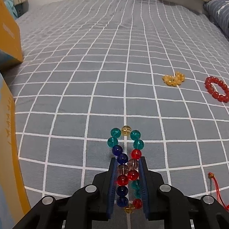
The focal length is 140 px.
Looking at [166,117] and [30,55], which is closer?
[166,117]

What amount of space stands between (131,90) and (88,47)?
20.3cm

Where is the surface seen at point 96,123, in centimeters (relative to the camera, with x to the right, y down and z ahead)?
(-2.5, 1.2, 18.9)

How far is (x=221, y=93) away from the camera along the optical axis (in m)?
0.244

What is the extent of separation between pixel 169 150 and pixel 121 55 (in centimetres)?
24.4

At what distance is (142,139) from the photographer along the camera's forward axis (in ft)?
0.574

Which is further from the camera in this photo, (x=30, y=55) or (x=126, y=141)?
(x=30, y=55)

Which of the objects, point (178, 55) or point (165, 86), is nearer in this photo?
point (165, 86)

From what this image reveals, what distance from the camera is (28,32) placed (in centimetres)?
52.4

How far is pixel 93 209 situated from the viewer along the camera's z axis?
6.1cm

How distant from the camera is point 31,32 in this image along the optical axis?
515mm

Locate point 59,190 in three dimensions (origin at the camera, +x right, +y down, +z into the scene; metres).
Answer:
(-0.065, 0.085, 0.137)

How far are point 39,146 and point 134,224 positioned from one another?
0.153m

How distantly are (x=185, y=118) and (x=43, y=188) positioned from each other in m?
0.218

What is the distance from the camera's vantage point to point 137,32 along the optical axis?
44.7 cm

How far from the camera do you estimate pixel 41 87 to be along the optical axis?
0.236m

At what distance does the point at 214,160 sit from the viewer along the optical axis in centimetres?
15.3
